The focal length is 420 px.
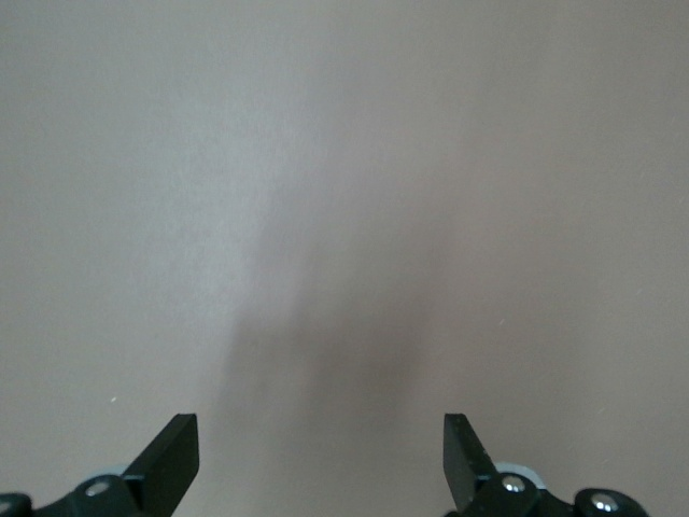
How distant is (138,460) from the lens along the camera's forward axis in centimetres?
11.7

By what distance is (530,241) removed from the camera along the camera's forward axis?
32.6cm

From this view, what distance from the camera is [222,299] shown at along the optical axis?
0.949 ft

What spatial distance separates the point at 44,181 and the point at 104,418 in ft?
0.53

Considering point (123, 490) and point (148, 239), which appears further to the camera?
point (148, 239)

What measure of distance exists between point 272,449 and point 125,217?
0.19m

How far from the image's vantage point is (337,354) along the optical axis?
30.2 cm

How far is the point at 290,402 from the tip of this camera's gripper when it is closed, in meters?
0.14

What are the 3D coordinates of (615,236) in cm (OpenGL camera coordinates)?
(21.8, 2.2, -33.8)

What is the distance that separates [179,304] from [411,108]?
218 mm

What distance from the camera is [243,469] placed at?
292 millimetres

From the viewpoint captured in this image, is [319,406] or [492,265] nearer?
[319,406]

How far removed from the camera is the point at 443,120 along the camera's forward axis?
0.31 m

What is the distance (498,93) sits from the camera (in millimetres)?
321

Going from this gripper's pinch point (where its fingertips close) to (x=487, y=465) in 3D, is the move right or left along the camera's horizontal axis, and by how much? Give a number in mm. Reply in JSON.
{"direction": "right", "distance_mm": 49}

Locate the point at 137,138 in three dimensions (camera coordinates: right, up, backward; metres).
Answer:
(-0.142, 0.084, -0.280)

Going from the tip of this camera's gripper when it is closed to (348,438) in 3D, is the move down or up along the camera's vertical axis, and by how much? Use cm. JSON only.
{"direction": "down", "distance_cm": 6.6}

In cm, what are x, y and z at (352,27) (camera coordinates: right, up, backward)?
(0.3, 17.2, -30.2)

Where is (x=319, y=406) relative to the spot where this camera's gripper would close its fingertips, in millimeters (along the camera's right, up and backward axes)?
(-10, -41, -136)

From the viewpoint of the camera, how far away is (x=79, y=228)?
274 mm

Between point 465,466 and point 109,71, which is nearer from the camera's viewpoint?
point 465,466

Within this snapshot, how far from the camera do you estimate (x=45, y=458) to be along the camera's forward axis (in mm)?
272

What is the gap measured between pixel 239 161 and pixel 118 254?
0.10 metres

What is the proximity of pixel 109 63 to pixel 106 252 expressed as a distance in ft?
0.42

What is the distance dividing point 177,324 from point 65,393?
84 millimetres
